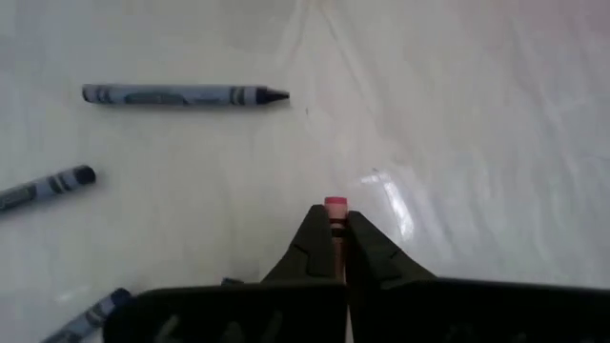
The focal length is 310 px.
What's the camera's distance to the surface at (26,171)? Measure in mm. -> The depth of the surface at (26,171) is 138 mm.
Estimate how far from the lens the surface at (250,258) is. Measure in mm. -> The z-distance from the camera to the surface at (250,258) is 122 mm.
Measure how far the surface at (89,218) and the surface at (83,271) are from each other. Measure in mm. -> The Euclidean distance from the surface at (89,218) to the surface at (83,271) measures 22 mm.
At what distance from the camera does the surface at (83,271) appear? Measure in mm. -> Seen from the camera, the surface at (83,271) lies at a depth of 127 mm.
Give me the range from the camera to the surface at (89,218). Measure in mm. -> In camera coordinates, the surface at (89,218) has a depth of 132 mm.
